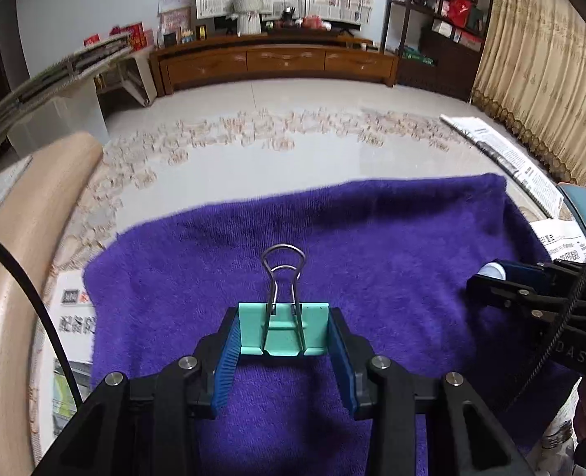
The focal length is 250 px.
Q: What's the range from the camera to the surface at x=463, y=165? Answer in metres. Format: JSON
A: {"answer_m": 0.275}
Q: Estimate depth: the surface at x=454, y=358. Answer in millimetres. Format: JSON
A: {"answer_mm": 124}
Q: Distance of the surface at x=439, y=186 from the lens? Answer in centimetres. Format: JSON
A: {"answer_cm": 18.1}
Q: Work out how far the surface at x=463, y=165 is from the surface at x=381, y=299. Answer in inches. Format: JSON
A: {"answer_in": 10.0}
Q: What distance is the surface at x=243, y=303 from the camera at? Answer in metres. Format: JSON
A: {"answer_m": 0.113}
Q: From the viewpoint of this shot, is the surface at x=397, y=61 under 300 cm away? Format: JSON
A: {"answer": true}
